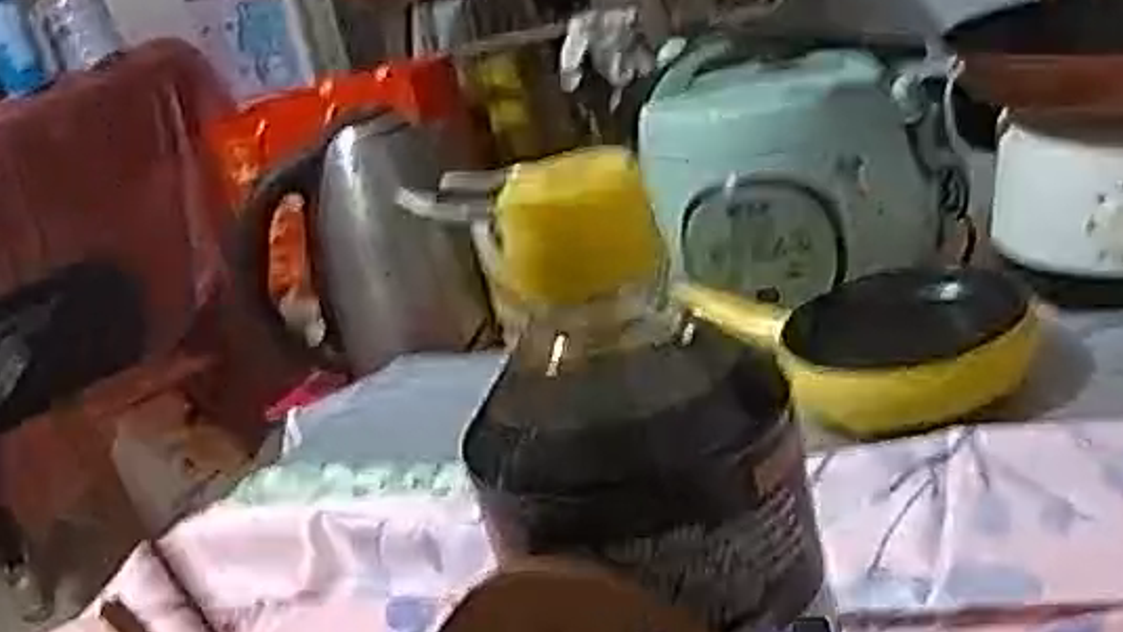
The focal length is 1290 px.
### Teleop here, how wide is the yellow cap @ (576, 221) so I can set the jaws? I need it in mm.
The yellow cap @ (576, 221): about 33 mm.

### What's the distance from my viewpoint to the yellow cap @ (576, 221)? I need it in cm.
It's 26 cm away.

